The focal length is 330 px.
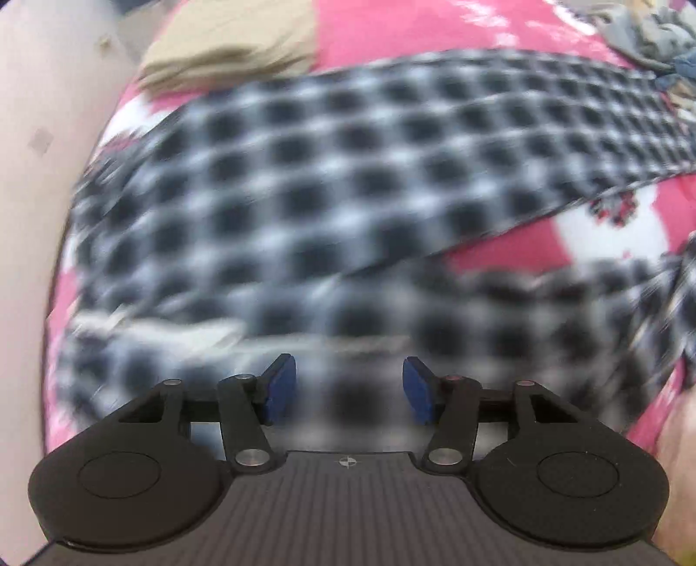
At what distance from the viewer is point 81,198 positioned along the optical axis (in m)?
0.298

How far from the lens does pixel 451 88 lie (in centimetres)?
30.4

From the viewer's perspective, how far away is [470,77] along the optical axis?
0.306 metres

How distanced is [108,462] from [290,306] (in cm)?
19.8

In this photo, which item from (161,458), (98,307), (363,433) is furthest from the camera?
(98,307)

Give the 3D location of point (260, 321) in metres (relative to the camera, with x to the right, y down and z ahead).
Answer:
(-0.068, 0.025, 0.244)

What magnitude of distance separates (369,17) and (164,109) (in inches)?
12.09

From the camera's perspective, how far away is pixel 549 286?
0.243 meters

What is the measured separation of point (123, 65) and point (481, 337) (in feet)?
5.090

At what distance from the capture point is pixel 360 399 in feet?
0.753

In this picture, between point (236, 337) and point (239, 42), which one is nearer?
point (236, 337)

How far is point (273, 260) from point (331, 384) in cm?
10.6

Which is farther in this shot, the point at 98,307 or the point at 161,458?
the point at 98,307

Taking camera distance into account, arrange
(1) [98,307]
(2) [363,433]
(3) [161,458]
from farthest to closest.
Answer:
(1) [98,307]
(2) [363,433]
(3) [161,458]

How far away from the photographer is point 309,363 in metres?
0.237

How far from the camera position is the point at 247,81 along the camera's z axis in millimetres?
297

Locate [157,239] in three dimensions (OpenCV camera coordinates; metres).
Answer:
(-0.177, -0.045, 0.263)

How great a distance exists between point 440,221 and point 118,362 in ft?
1.038

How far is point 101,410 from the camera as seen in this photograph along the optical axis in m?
0.232

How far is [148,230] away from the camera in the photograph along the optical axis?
10.58 inches

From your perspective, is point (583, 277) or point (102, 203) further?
point (102, 203)

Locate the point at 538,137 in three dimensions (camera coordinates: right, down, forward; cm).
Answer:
(20.1, -16.1, 28.1)

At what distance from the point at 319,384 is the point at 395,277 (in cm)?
10.0
